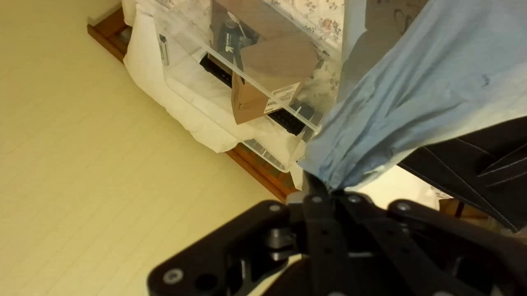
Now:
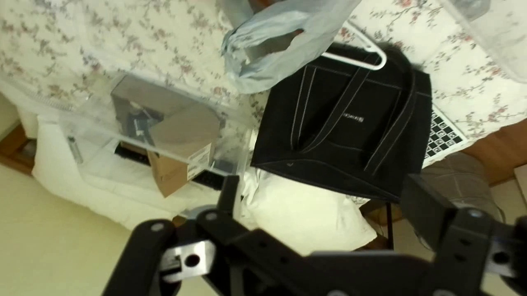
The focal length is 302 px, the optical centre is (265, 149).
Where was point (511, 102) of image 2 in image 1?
out of view
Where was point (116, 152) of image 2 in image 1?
[201, 62]
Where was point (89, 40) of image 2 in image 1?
out of view
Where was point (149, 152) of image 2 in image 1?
[234, 74]
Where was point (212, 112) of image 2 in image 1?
[312, 47]
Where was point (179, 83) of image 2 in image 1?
[286, 3]
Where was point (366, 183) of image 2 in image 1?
[472, 188]
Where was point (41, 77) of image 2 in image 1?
out of view
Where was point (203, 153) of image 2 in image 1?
[288, 90]
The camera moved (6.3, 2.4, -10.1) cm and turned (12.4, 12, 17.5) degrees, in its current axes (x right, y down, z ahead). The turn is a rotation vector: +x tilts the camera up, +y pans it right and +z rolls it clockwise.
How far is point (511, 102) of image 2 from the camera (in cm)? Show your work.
Same point in image 1: out of view, so can't triangulate
Estimated depth ≈ 75.8 cm
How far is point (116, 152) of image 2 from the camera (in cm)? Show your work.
Same point in image 1: (201, 62)
Lens distortion: small
With the camera's turn undone = (201, 62) rotated by (-12.4, -12, -17.5) degrees = (120, 159)
Parallax in y = 159 − 152 = 7 px, too small to triangulate
Estimated depth ≈ 116.6 cm
